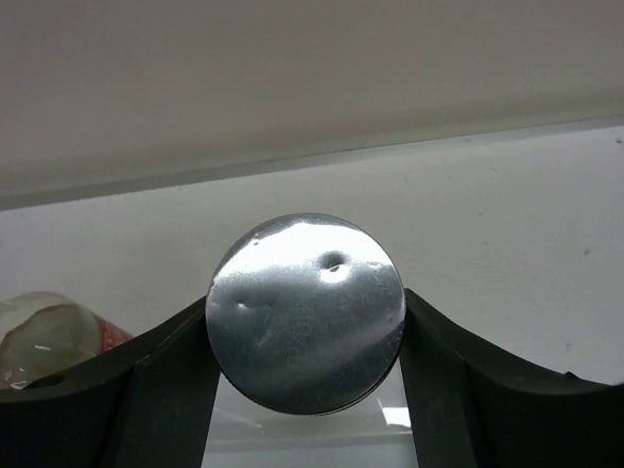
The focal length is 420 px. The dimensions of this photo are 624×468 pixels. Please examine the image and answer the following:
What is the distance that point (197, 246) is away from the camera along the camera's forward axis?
43.6 centimetres

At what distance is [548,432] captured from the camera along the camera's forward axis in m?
0.05

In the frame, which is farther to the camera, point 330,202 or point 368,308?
point 330,202

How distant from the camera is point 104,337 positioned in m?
0.23

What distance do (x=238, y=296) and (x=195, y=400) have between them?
0.03 m

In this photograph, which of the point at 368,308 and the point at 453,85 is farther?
the point at 453,85

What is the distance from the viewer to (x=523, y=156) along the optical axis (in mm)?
432

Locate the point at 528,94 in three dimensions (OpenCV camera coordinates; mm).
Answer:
(225, -145, 430)

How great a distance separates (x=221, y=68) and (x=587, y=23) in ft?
1.08

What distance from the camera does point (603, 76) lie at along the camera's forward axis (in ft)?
1.35

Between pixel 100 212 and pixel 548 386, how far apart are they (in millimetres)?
504

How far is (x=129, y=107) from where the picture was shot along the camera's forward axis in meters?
0.43

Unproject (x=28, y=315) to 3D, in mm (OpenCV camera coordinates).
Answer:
(-134, 38, 199)

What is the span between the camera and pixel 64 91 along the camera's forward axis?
409 millimetres

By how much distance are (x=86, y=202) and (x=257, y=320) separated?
45.7 centimetres

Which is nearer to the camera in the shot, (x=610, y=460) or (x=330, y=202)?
(x=610, y=460)

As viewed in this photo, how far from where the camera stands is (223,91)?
0.42 metres
